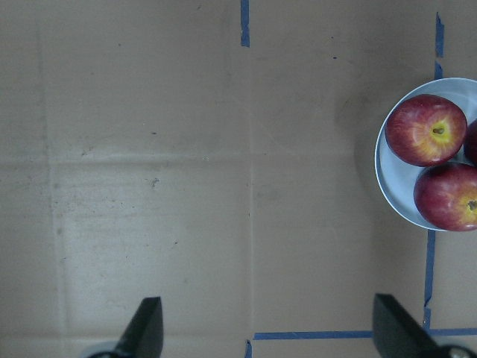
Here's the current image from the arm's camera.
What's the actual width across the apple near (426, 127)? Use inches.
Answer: 3.1 inches
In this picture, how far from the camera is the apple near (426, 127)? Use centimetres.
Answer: 35.7 centimetres
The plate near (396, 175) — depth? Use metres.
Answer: 0.423 metres
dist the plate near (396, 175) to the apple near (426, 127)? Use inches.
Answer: 3.2 inches
